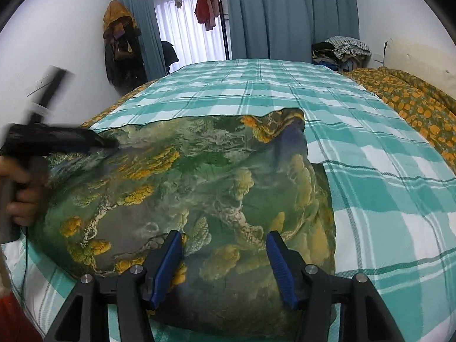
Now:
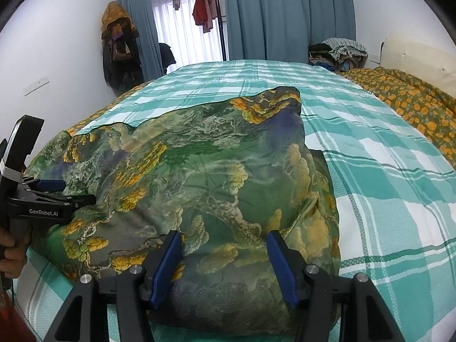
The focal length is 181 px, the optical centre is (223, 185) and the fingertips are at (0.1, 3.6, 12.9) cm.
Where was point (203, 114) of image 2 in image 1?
[213, 124]
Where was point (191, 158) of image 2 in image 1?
[203, 167]
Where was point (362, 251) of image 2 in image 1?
[357, 264]
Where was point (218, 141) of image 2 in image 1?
[229, 153]
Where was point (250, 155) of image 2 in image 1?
[257, 164]
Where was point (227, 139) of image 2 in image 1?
[237, 153]
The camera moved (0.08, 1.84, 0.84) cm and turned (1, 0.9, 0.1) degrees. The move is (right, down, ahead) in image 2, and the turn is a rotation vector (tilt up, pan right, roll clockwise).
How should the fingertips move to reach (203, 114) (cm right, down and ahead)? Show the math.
Same point in image 1: (213, 124)
Lens distortion: too large to triangulate
Depth ≈ 22.4 cm
Right of the camera ≈ -2.6 cm
Down from the camera ≈ -9.3 cm
Offset = (right, down, depth) - fingertips = (-2.6, -9.3, 22.4) - (0.1, 3.6, 12.9) = (-2.7, -12.9, 9.5) cm
Is that point where the fingertips would close? no
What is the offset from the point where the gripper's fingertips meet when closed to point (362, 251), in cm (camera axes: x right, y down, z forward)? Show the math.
Same point in image 1: (357, 264)
Lens distortion: too large to triangulate
Depth ≈ 11.6 cm
Right of the camera ≈ 12.4 cm
Down from the camera ≈ 5.8 cm
Offset = (right, down, depth) - fingertips = (12.4, 5.8, 11.6) - (0.1, 3.6, 12.9) = (12.3, 2.2, -1.3) cm
Is that point where the fingertips would close? no
